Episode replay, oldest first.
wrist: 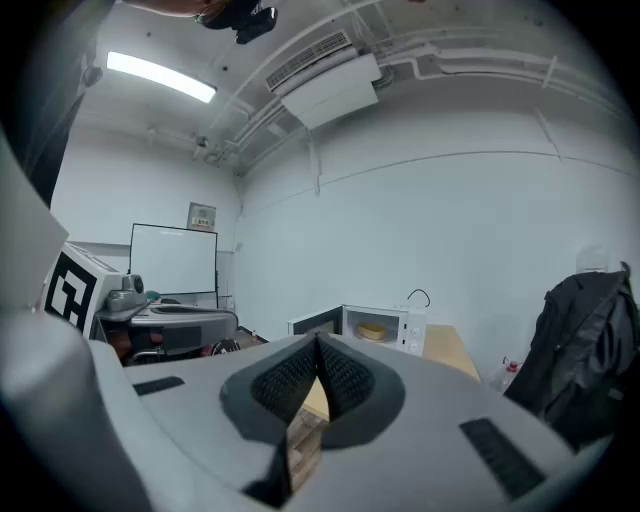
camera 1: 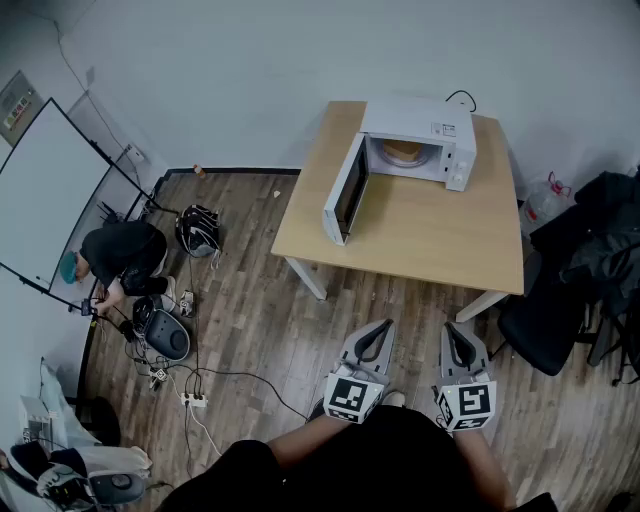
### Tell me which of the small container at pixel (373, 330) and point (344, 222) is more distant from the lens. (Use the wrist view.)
Point (344, 222).

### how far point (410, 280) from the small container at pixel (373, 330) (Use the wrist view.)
51.1 centimeters.

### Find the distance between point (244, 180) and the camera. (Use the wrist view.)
234.6 centimeters.

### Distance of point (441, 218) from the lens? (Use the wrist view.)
93.0 centimeters.

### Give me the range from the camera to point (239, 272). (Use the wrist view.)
224.9 centimeters.

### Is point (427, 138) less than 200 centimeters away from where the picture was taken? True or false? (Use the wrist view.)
True.

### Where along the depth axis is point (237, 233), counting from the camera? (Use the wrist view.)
227.9 centimeters.

